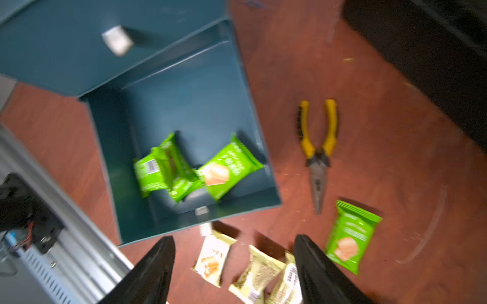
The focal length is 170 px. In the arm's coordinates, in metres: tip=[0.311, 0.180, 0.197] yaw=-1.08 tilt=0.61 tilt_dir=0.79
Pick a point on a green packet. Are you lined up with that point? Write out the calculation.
Green packet: pixel (234, 163)
Spot straight below the gripper: (261, 197)
Error right in the image ≈ -0.025 m
Error up in the image ≈ 0.049 m
Image right, in the arm's axes = (cos(yaw), sin(yaw)) = (cos(-1.08), sin(-1.08)) = (0.471, -0.882)
Image up, in the arm's axes = (-sin(yaw), cos(yaw)) = (0.882, 0.471)
Move = error right × image right + error up × image up = -0.025 × (0.471, -0.882) + 0.049 × (0.882, 0.471) = (0.031, 0.045) m
New position = tip + move = (0.311, 0.180) + (0.031, 0.045) = (0.342, 0.225) m
Distance to move = √(0.031² + 0.045²) = 0.055 m
Lined up (within 0.02 m)? 0.055 ≥ 0.02, so no
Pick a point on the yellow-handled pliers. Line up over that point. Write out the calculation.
Yellow-handled pliers: pixel (317, 157)
Spot straight below the gripper: (261, 197)
Error right in the image ≈ 0.085 m
Error up in the image ≈ 0.059 m
Image right, in the arm's axes = (cos(yaw), sin(yaw)) = (cos(-1.08), sin(-1.08)) = (0.471, -0.882)
Image up, in the arm's axes = (-sin(yaw), cos(yaw)) = (0.882, 0.471)
Move = error right × image right + error up × image up = 0.085 × (0.471, -0.882) + 0.059 × (0.882, 0.471) = (0.092, -0.047) m
New position = tip + move = (0.311, 0.180) + (0.092, -0.047) = (0.403, 0.133) m
Distance to move = √(0.092² + (-0.047)²) = 0.103 m
Lined up to begin with (within 0.02 m)? 0.103 ≥ 0.02, so no
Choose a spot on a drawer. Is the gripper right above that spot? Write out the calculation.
Drawer: pixel (183, 93)
Spot straight below the gripper: (261, 197)
Error right in the image ≈ -0.101 m
Error up in the image ≈ 0.140 m
Image right, in the arm's axes = (cos(yaw), sin(yaw)) = (cos(-1.08), sin(-1.08)) = (0.471, -0.882)
Image up, in the arm's axes = (-sin(yaw), cos(yaw)) = (0.882, 0.471)
Move = error right × image right + error up × image up = -0.101 × (0.471, -0.882) + 0.140 × (0.882, 0.471) = (0.076, 0.155) m
New position = tip + move = (0.311, 0.180) + (0.076, 0.155) = (0.387, 0.335) m
Distance to move = √(0.076² + 0.155²) = 0.173 m
Lined up (within 0.02 m)? 0.173 ≥ 0.02, so no
